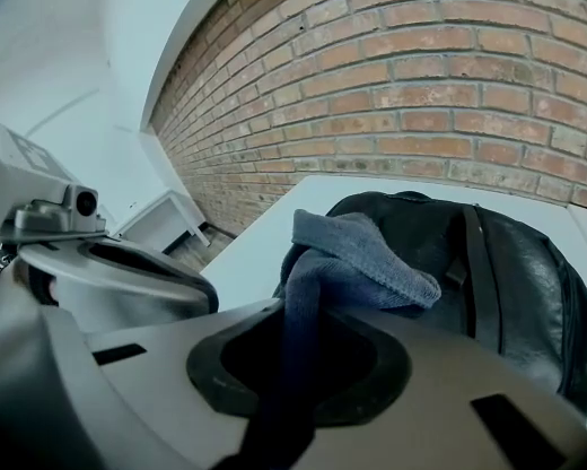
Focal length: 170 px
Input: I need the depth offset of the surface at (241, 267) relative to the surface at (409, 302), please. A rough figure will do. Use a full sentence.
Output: Along the optical axis, the surface at (241, 267) is offset behind the surface at (409, 302) by 26 cm.
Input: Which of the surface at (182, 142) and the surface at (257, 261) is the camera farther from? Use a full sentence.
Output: Of the surface at (182, 142) and the surface at (257, 261), the more remote from the camera is the surface at (182, 142).
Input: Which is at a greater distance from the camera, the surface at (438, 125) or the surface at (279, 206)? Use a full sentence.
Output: Ranking the surface at (438, 125) and the surface at (279, 206) by depth, the farther comes out as the surface at (279, 206).
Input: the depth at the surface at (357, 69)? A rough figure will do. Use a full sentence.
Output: The depth of the surface at (357, 69) is 27 cm.
